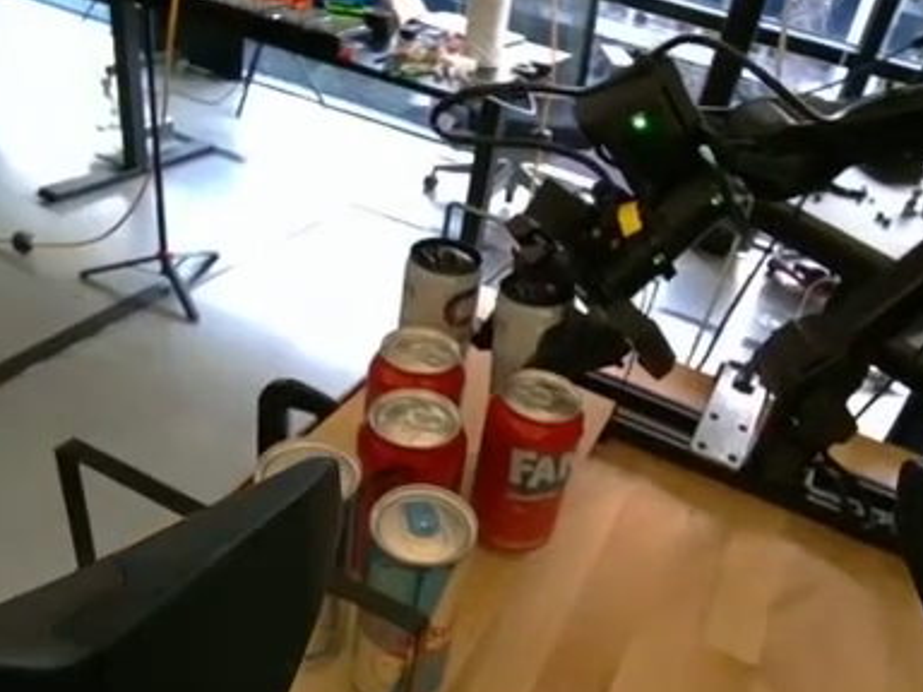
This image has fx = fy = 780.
For alignment with the red can at (532, 426), would you move the gripper left or right?
Answer: left
If the end effector travels 20 cm straight along where it's pointed, does it stop short of the red can at (532, 426)?
Answer: Yes.
